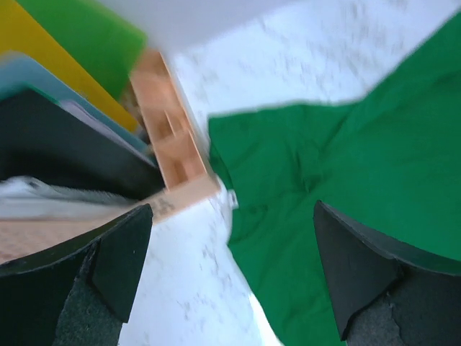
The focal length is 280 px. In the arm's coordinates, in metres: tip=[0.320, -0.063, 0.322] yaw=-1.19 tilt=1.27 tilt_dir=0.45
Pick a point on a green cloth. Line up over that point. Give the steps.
Green cloth: pixel (378, 156)
Spot straight below the gripper: (280, 259)
Gap right in the image ~ 0.167 m
Gap up in the image ~ 0.153 m
Image right, in the arm's axes = (cos(yaw), sin(yaw)) = (cos(-1.19), sin(-1.19)) = (0.372, -0.928)
Image up, in the arm's axes = (-sin(yaw), cos(yaw)) = (0.928, 0.372)
Move = gap right * image right + gap up * image up = 0.167 * (0.372, -0.928) + 0.153 * (0.928, 0.372) = (0.204, -0.098) m
New position = tip + move = (0.320, -0.063) + (0.204, -0.098) = (0.524, -0.161) m
Distance to move = sqrt(0.204**2 + (-0.098)**2) = 0.226 m
Lined up to begin with (within 0.02 m)? 0.226 >= 0.02, so no
